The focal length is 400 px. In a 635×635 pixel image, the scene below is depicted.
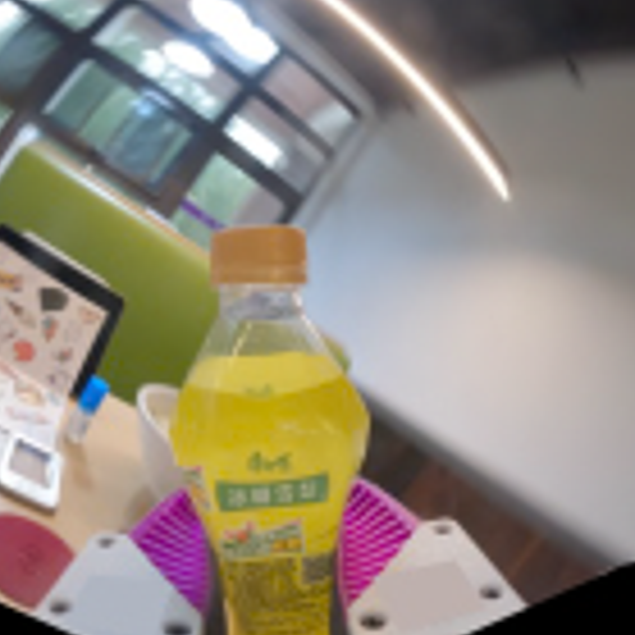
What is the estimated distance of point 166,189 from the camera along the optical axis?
2.324 meters

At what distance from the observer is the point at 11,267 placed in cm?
45.2

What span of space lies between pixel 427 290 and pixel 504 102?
109.0 cm

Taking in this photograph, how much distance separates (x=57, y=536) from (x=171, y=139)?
2.529m

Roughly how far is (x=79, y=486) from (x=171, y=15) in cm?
284.4

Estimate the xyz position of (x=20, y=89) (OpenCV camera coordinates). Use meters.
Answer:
(-1.824, -1.477, 1.661)

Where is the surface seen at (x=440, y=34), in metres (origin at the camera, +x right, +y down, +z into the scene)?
(0.734, -1.546, 1.701)

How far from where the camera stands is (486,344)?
3.892 feet

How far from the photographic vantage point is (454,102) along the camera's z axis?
1060 mm

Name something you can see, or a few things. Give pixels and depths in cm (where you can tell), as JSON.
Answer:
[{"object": "bottle", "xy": [267, 449]}, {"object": "propped card", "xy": [29, 317], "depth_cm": 45.9}]

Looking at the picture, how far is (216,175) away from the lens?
2442 millimetres

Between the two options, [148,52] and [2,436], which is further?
[148,52]

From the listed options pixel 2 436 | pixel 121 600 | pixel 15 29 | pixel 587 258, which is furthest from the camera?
pixel 15 29

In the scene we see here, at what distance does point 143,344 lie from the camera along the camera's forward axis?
106.5 cm

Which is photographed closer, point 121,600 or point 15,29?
point 121,600

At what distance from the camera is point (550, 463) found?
84.4 cm

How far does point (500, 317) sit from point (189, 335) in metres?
0.973

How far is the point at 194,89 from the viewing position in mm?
2230
